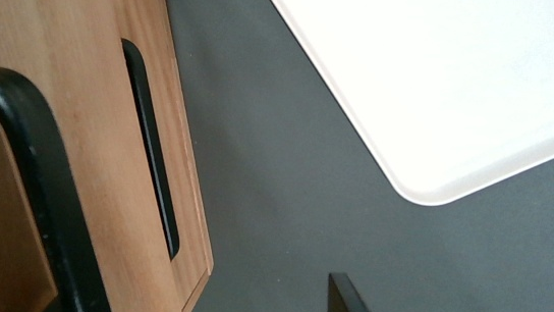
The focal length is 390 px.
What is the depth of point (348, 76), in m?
0.337
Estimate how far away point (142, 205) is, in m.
0.198
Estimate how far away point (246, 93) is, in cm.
37.2
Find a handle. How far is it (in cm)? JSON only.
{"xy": [139, 76], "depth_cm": 25.3}
